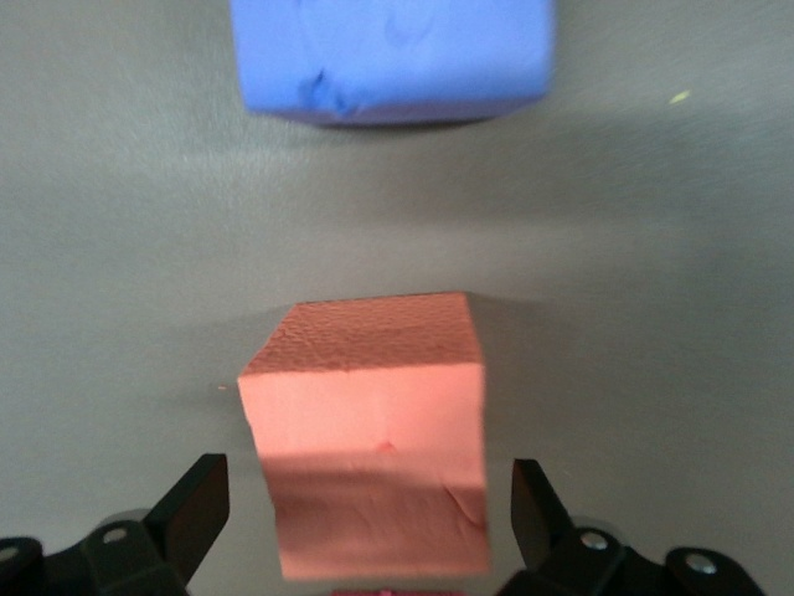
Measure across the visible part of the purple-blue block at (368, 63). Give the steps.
Physical size ≈ 6.2 cm
Endpoints: (237, 63), (552, 63)
Size in the image = 552 - 237 = 315 px
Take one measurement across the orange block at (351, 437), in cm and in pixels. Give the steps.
Physical size ≈ 5.8 cm
Endpoints: (253, 440), (484, 434)
Size in the image = √((484 - 253)² + (440 - 434)²) = 231 px
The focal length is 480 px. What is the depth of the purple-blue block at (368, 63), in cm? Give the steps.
Depth = focal length × physical size / size in the image = 480 × 6.2 / 315 = 9.4 cm
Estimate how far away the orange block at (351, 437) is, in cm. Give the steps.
Depth = focal length × physical size / size in the image = 480 × 5.8 / 231 = 12.1 cm
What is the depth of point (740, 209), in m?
0.15
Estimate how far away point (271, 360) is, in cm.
12.5
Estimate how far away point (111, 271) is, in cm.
17.1
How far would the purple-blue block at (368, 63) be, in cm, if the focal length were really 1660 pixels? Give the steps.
Depth = focal length × physical size / size in the image = 1660 × 6.2 / 315 = 32.7 cm
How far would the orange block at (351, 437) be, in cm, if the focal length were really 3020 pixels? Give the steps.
Depth = focal length × physical size / size in the image = 3020 × 5.8 / 231 = 75.8 cm
